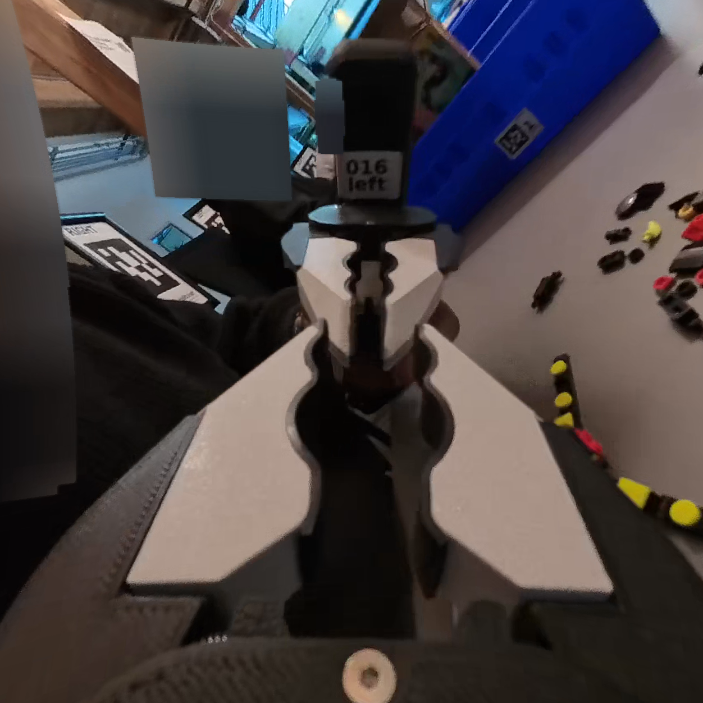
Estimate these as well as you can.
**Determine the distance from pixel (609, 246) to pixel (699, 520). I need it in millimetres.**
185

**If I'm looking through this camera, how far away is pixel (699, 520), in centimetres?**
13.5

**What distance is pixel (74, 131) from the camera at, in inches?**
201.0

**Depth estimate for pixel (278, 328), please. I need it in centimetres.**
39.3

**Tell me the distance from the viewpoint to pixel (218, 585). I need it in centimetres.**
6.3

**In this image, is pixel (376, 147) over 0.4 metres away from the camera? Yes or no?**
no

